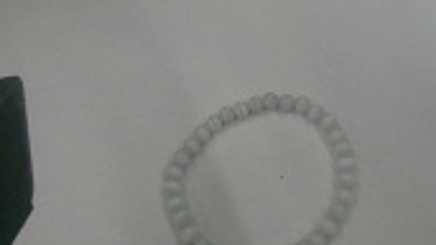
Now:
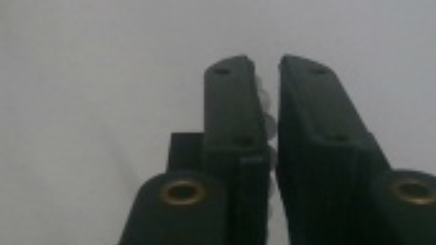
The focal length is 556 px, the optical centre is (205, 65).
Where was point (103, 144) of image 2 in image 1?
[218, 113]
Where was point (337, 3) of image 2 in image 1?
out of view
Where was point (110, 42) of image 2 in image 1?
[228, 16]
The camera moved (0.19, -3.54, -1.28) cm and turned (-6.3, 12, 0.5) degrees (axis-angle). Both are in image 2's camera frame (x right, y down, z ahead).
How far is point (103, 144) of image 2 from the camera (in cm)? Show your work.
In image 1: (218, 113)
Lens distortion: small
Corrected for the turn = (218, 113) rotated by (6.3, -12, -0.5) degrees = (101, 52)
Disparity in y = 52 - 144 = -92 px
Pixels from centre = 52 - 65 = -13 px
Depth = (focal length × move down - pixels from centre × move ahead) / disparity = (556 × (-3.54) - (-13) × (-1.28)) / (-92) = (-1968.24 - 16.64) / (-92) = -1984.88 / (-92) = 21.6 cm
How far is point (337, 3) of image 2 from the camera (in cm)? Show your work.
In image 1: out of view, so can't triangulate
Depth by eye ≈ 25.5 cm
